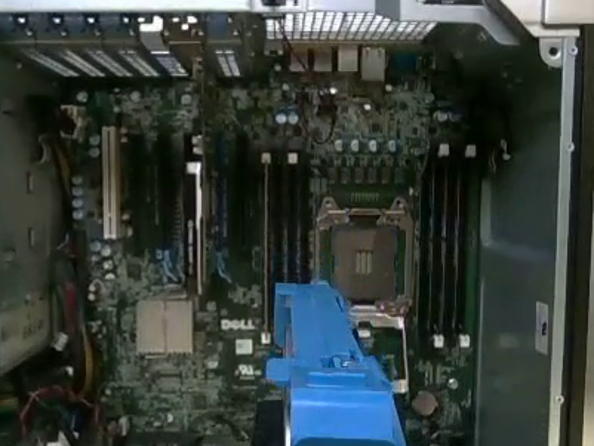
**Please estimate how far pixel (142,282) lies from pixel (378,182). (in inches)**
8.1 in

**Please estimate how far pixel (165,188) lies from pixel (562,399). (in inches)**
12.4 in

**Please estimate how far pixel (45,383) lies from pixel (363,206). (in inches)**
11.0 in

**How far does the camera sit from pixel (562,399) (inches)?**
13.0 in

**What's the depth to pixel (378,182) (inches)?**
18.5 in

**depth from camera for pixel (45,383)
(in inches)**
17.0 in

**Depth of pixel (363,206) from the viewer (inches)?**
18.5 in

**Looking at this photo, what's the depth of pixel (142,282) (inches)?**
18.4 in

